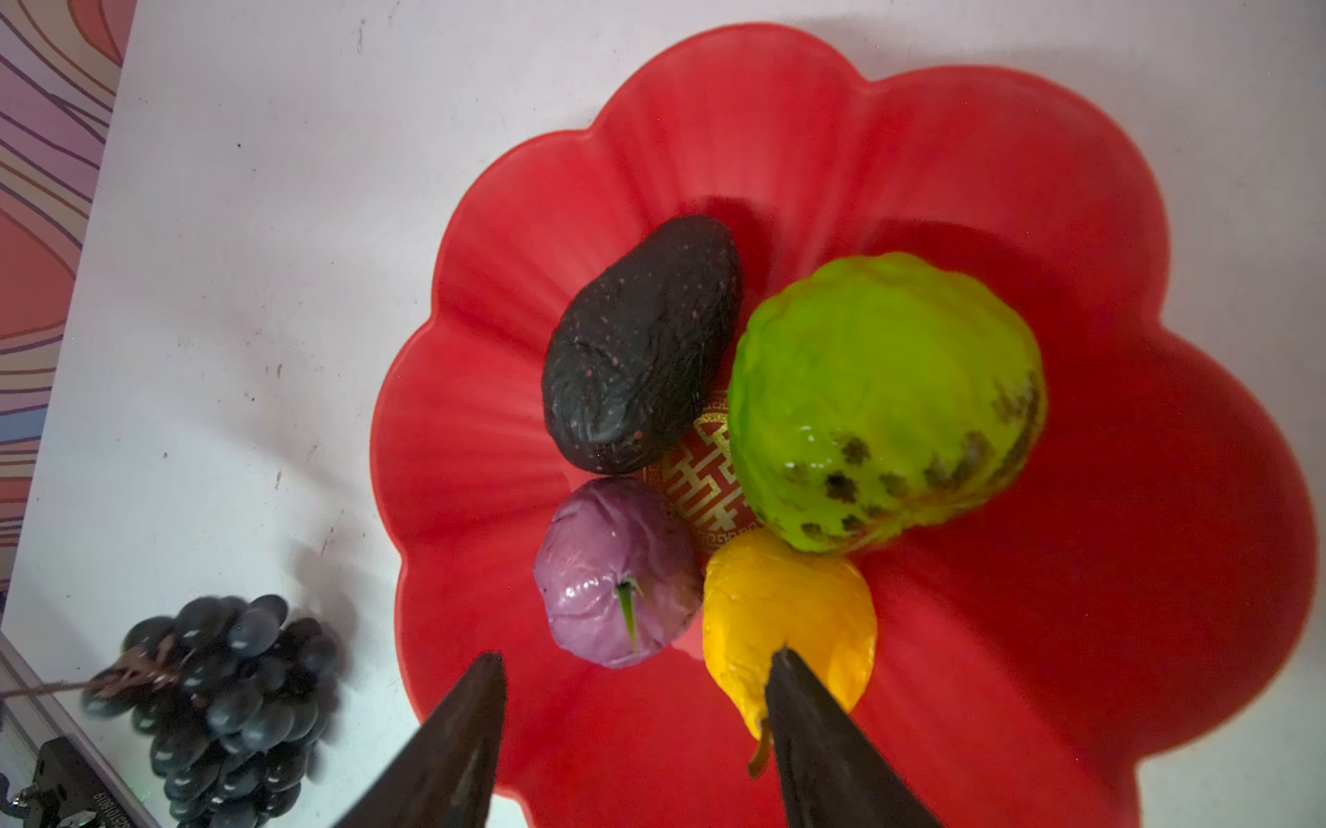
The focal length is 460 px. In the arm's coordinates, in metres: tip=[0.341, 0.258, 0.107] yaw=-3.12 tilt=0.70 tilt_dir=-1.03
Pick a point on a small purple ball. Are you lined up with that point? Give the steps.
Small purple ball: at (616, 573)
Spot straight below the gripper: (699, 606)
Gap right in the image ≈ -0.021 m
Gap up in the image ≈ 0.011 m
Image right, in the arm's axes = (cos(yaw), sin(yaw)) = (cos(-3.12), sin(-3.12)) = (-1.000, -0.022)
Image up, in the arm's axes = (-sin(yaw), cos(yaw)) = (0.022, -1.000)
Move = gap right × image right + gap up × image up = -0.021 × (-1.000, -0.022) + 0.011 × (0.022, -1.000) = (0.021, -0.011) m
Goal = tip + move = (0.341, 0.258) + (0.021, -0.011) = (0.362, 0.247) m
Distance to move = √(0.021² + (-0.011)²) = 0.024 m
Lined up (within 0.02 m)? 0.024 ≥ 0.02, so no
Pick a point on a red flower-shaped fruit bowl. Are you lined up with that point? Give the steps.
Red flower-shaped fruit bowl: at (1076, 179)
Spot straight below the gripper: (699, 606)
Gap right in the image ≈ 0.099 m
Gap up in the image ≈ 0.104 m
Image right, in the arm's axes = (cos(yaw), sin(yaw)) = (cos(-3.12), sin(-3.12)) = (-1.000, -0.022)
Image up, in the arm's axes = (-sin(yaw), cos(yaw)) = (0.022, -1.000)
Move = gap right × image right + gap up × image up = 0.099 × (-1.000, -0.022) + 0.104 × (0.022, -1.000) = (-0.097, -0.106) m
Goal = tip + move = (0.341, 0.258) + (-0.097, -0.106) = (0.244, 0.152) m
Distance to move = √((-0.097)² + (-0.106)²) = 0.144 m
Lined up (within 0.02 m)? 0.144 ≥ 0.02, so no
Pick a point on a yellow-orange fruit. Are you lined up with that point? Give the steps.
Yellow-orange fruit: at (782, 610)
Spot straight below the gripper: (699, 606)
Gap right in the image ≈ 0.026 m
Gap up in the image ≈ 0.003 m
Image right, in the arm's axes = (cos(yaw), sin(yaw)) = (cos(-3.12), sin(-3.12)) = (-1.000, -0.022)
Image up, in the arm's axes = (-sin(yaw), cos(yaw)) = (0.022, -1.000)
Move = gap right × image right + gap up × image up = 0.026 × (-1.000, -0.022) + 0.003 × (0.022, -1.000) = (-0.026, -0.004) m
Goal = tip + move = (0.341, 0.258) + (-0.026, -0.004) = (0.315, 0.254) m
Distance to move = √((-0.026)² + (-0.004)²) = 0.026 m
Lined up (within 0.02 m)? 0.026 ≥ 0.02, so no
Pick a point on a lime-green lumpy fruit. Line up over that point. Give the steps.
Lime-green lumpy fruit: at (882, 402)
Spot straight below the gripper: (699, 606)
Gap right in the image ≈ 0.051 m
Gap up in the image ≈ 0.052 m
Image right, in the arm's axes = (cos(yaw), sin(yaw)) = (cos(-3.12), sin(-3.12)) = (-1.000, -0.022)
Image up, in the arm's axes = (-sin(yaw), cos(yaw)) = (0.022, -1.000)
Move = gap right × image right + gap up × image up = 0.051 × (-1.000, -0.022) + 0.052 × (0.022, -1.000) = (-0.050, -0.053) m
Goal = tip + move = (0.341, 0.258) + (-0.050, -0.053) = (0.291, 0.205) m
Distance to move = √((-0.050)² + (-0.053)²) = 0.073 m
Lined up to begin with (within 0.02 m)? 0.073 ≥ 0.02, so no
